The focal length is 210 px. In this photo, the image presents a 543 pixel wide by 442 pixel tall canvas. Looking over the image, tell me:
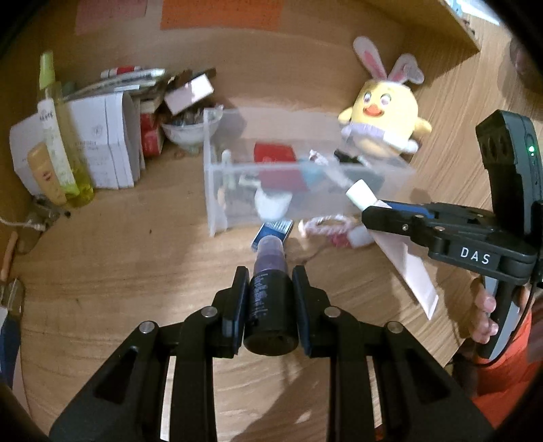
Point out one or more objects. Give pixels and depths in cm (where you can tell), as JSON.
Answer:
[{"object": "dark spray bottle", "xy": [269, 299], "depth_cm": 9.3}, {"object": "clear bin", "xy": [217, 190]}, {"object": "wooden desk", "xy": [101, 271], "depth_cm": 15.2}]

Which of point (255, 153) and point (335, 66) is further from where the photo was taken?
point (335, 66)

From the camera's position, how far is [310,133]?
32.0cm

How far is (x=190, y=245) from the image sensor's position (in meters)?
0.20

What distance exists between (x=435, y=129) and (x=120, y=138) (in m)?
0.55

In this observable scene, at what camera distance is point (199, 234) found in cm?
20.6

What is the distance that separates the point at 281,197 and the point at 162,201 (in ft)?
0.48

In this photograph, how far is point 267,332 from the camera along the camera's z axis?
0.08m

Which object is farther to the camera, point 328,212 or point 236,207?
point 328,212

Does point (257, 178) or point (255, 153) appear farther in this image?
point (255, 153)

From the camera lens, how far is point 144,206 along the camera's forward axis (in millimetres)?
219

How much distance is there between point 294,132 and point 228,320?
302 mm

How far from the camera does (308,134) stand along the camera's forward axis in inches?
12.64

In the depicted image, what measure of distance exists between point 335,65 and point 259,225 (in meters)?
0.38

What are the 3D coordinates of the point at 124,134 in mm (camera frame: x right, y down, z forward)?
(-171, -99, 183)

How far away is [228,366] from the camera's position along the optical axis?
12.6cm

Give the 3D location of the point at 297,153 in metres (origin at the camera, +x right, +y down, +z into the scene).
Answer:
(0.043, -0.113, 0.343)

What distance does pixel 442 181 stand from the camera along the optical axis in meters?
0.33
